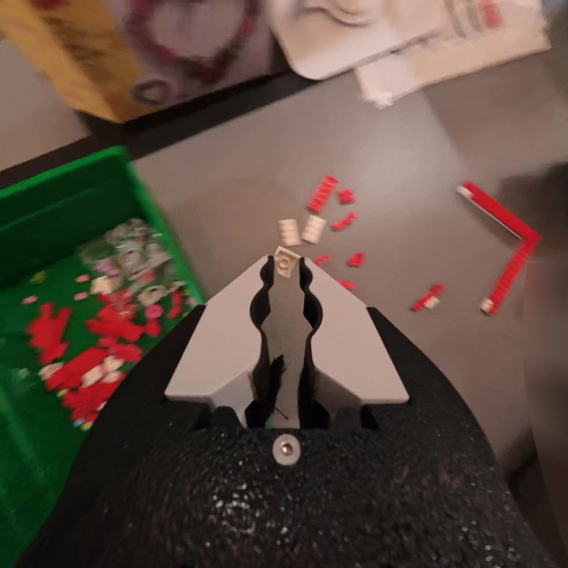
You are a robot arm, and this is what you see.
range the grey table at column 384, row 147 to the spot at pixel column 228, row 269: 257 millimetres
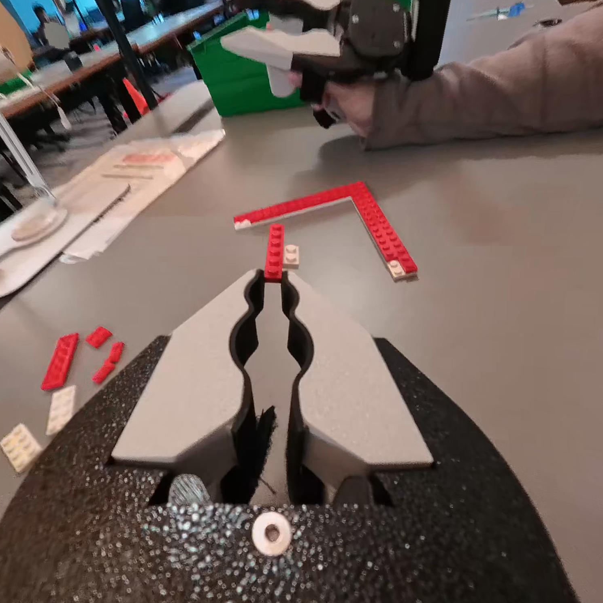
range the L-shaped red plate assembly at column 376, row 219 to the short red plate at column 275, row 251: 146 millimetres
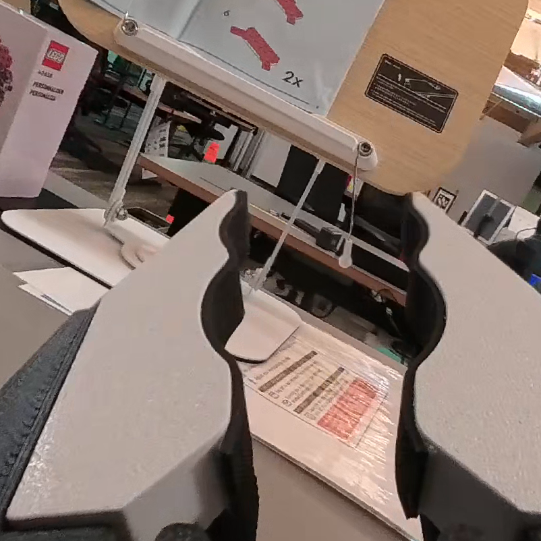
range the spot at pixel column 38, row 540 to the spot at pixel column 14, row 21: 449 millimetres
